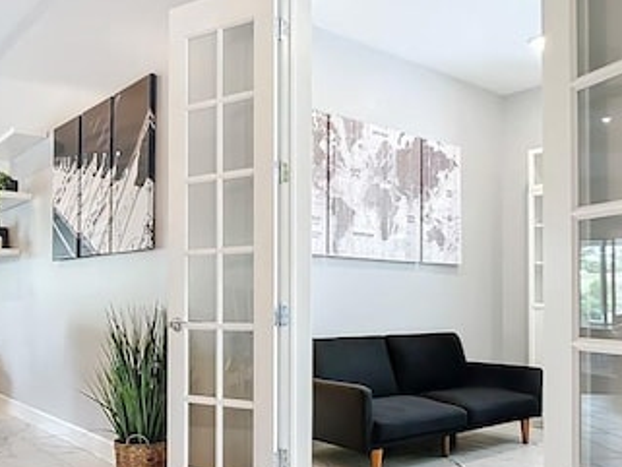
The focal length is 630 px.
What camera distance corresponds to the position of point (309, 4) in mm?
2737

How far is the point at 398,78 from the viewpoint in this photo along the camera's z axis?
521cm

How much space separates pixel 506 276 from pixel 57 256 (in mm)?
3864

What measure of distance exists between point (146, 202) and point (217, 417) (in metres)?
1.30

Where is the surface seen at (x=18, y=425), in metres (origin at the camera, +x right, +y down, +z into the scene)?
(-2.24, 1.47, 4.55)

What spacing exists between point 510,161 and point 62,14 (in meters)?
3.90

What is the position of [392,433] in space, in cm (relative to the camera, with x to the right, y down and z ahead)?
(45, 111, 344)

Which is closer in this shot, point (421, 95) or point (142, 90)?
point (142, 90)

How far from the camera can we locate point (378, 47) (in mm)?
5014

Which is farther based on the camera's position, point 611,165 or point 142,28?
point 142,28

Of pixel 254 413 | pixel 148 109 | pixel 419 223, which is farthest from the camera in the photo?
pixel 419 223

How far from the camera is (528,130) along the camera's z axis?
587cm

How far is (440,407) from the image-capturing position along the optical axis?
152 inches

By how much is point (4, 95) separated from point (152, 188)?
2794 mm

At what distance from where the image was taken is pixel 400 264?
5.03 m

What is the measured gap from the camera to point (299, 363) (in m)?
2.57

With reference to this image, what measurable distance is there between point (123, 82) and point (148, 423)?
1959 millimetres

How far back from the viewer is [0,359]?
5306 mm

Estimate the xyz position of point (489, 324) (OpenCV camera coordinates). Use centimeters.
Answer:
(158, 83, 572)

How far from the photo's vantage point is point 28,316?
4814 mm

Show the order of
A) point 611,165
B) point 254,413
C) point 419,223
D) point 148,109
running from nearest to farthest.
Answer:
point 611,165, point 254,413, point 148,109, point 419,223

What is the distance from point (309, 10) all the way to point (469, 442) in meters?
3.18
